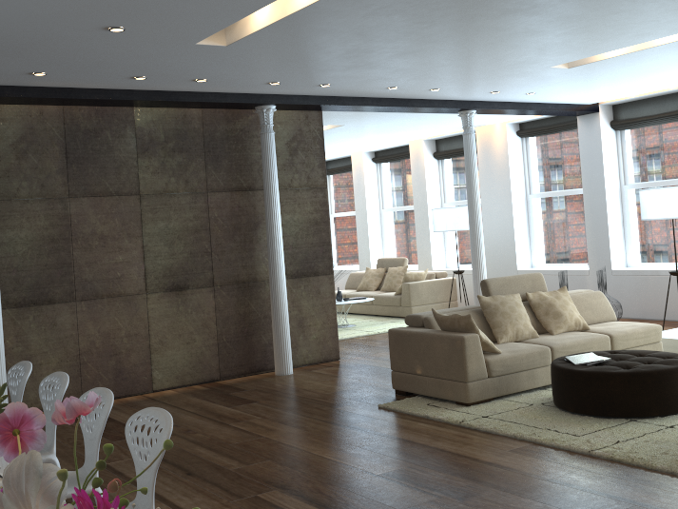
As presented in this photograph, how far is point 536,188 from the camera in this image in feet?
44.0

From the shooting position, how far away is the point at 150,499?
3355 millimetres

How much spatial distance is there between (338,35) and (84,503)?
6153mm

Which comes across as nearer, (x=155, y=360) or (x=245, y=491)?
(x=245, y=491)

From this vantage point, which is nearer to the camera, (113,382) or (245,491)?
(245,491)

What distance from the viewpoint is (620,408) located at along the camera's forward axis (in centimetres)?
611

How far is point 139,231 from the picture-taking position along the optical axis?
8.49 metres

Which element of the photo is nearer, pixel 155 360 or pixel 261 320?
pixel 155 360

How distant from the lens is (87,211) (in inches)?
322

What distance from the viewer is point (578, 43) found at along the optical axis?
7.40m

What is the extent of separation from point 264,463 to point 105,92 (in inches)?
159

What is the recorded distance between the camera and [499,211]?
1361 centimetres

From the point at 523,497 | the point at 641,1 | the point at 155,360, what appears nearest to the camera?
the point at 523,497

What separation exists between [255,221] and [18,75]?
309cm

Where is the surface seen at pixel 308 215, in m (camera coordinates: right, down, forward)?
(-0.35, -0.45, 9.62)

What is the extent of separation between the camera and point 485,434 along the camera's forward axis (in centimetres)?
603

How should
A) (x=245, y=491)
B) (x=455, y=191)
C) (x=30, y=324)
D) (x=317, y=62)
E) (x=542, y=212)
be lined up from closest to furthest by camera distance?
(x=245, y=491) → (x=317, y=62) → (x=30, y=324) → (x=542, y=212) → (x=455, y=191)

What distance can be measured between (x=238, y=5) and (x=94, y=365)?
14.1ft

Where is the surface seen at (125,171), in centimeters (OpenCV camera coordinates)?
(-215, -83, 841)

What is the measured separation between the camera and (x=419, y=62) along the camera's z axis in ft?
25.4

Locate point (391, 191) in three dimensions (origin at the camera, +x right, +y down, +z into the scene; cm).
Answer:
(102, -123, 1650)

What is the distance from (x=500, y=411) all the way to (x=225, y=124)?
4347 mm

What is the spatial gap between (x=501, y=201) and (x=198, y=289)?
20.9 feet
